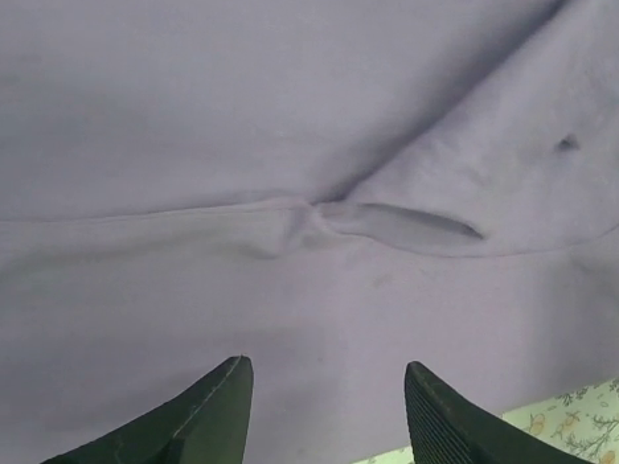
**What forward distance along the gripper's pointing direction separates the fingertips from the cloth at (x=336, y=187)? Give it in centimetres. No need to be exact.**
Still 8 cm.

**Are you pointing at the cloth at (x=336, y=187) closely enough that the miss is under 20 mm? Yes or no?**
yes

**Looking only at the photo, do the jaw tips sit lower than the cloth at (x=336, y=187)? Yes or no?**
Yes.

